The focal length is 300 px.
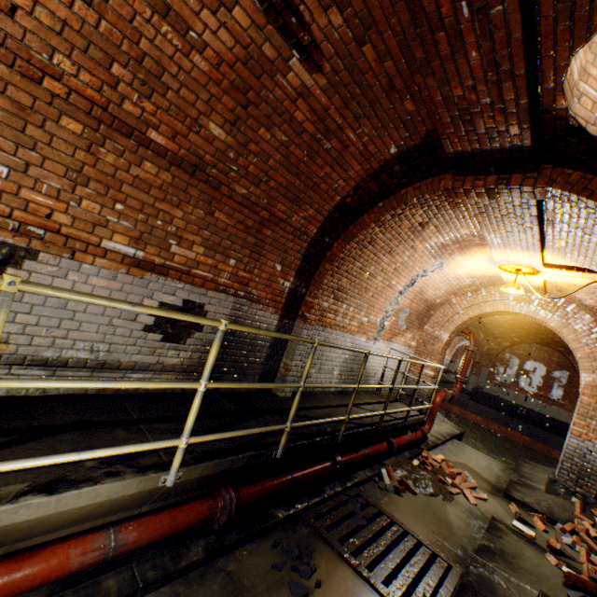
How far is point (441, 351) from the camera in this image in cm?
923

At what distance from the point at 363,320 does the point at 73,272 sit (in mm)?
5309

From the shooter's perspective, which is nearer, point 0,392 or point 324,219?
point 0,392

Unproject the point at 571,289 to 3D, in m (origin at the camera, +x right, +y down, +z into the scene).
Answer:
(5.94, -0.19, 6.50)

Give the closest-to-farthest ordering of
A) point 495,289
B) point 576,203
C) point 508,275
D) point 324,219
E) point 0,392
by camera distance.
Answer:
1. point 0,392
2. point 576,203
3. point 324,219
4. point 508,275
5. point 495,289

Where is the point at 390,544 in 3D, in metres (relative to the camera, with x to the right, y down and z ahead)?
(1.17, 3.14, 3.81)

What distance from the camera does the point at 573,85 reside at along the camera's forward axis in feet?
8.13

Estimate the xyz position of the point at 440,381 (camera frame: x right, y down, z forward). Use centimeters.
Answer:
(1236, 717, 2594)

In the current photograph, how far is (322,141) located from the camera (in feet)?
11.2

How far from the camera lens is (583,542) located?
17.9 feet

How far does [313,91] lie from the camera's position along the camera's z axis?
2.89m

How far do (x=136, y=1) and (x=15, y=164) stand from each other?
1.49 metres

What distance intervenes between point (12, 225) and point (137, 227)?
0.92m

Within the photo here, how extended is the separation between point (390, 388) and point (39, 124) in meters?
5.39

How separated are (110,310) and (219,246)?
137cm

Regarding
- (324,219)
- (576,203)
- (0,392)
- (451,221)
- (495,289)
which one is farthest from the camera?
(495,289)

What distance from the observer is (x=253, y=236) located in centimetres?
394

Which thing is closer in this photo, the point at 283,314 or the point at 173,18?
the point at 173,18

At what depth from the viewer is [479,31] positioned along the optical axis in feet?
6.80

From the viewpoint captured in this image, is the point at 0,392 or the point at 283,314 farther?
the point at 283,314

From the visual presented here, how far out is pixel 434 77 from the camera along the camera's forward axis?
8.35 feet

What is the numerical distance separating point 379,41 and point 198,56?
59.0 inches

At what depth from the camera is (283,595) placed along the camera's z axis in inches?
106
